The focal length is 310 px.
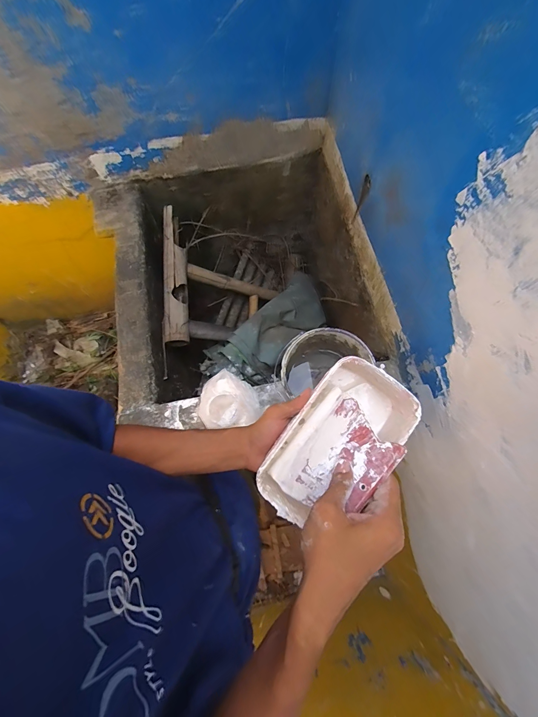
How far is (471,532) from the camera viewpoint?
0.637 metres

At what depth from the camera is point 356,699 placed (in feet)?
2.357

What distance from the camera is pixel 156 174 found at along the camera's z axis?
1035 mm

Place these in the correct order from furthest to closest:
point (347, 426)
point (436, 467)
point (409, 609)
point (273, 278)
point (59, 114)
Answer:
point (273, 278) → point (409, 609) → point (59, 114) → point (436, 467) → point (347, 426)

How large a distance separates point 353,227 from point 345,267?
15.7 cm

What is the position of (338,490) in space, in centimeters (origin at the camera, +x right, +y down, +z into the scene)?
(6.1, 11.7, 27.5)

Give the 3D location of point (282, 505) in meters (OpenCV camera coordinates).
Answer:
(0.015, 0.162, 0.343)

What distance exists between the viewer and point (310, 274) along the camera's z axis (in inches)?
61.22

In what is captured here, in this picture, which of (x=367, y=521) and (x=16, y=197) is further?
(x=16, y=197)

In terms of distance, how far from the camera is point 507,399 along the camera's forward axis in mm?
453

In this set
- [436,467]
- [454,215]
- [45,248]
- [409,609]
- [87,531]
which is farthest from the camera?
[45,248]

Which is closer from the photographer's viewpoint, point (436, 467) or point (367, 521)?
point (367, 521)

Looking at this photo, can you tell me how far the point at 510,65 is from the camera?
35.3 cm

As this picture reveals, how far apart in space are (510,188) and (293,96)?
0.775 meters

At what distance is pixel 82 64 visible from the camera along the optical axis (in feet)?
2.423

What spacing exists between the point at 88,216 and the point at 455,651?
173.8 centimetres

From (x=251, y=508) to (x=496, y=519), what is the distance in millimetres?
433

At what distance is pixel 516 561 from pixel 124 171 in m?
1.371

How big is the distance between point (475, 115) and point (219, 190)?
920 mm

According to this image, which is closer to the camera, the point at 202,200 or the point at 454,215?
the point at 454,215

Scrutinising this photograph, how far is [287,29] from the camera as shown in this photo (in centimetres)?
75.6

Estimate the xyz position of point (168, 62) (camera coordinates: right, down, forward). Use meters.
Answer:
(-0.250, -0.738, 0.777)

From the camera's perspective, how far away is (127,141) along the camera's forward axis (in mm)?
925
